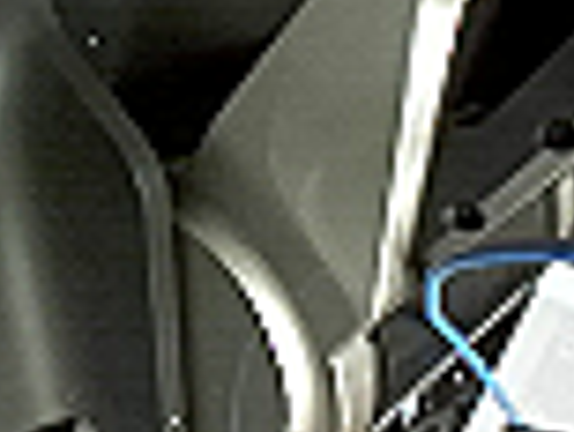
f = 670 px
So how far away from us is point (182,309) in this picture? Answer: Around 23.3 centimetres.
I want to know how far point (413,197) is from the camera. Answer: Around 18.5 centimetres.
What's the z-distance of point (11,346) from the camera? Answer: Around 22.1 centimetres.
